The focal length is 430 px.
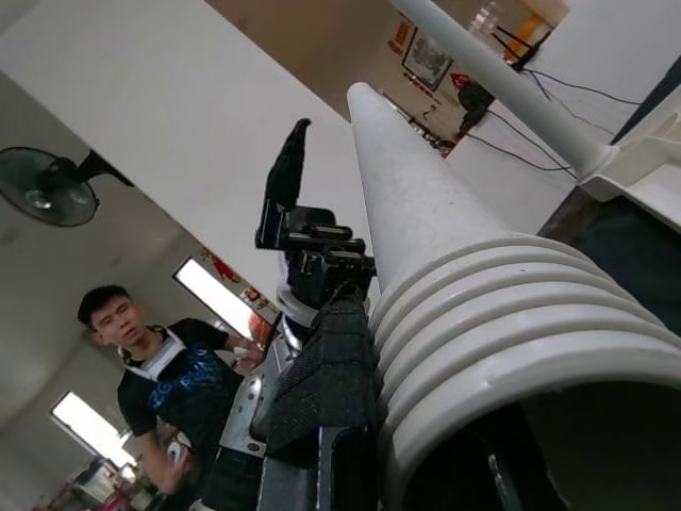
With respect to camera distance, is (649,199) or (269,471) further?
(649,199)

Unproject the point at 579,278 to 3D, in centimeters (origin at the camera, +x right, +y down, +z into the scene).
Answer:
(4.3, 0.4, 7.4)

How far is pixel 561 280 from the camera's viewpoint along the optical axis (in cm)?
7.3

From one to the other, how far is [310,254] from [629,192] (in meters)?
0.334

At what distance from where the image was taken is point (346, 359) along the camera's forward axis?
0.227 feet

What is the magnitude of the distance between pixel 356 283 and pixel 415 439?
0.720 ft

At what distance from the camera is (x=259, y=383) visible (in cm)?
32.5

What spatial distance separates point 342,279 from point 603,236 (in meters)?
0.308

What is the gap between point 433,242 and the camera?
0.093 metres

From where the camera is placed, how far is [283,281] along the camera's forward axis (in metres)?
0.305

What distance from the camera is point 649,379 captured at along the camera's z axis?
0.209 ft

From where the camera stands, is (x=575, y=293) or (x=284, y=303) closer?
(x=575, y=293)

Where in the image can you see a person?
(161, 374)

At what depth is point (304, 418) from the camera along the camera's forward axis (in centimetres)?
6.5

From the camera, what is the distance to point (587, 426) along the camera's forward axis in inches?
3.68

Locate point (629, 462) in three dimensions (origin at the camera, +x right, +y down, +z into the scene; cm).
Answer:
(6.2, 4.4, 8.8)

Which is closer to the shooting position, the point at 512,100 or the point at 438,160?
the point at 438,160
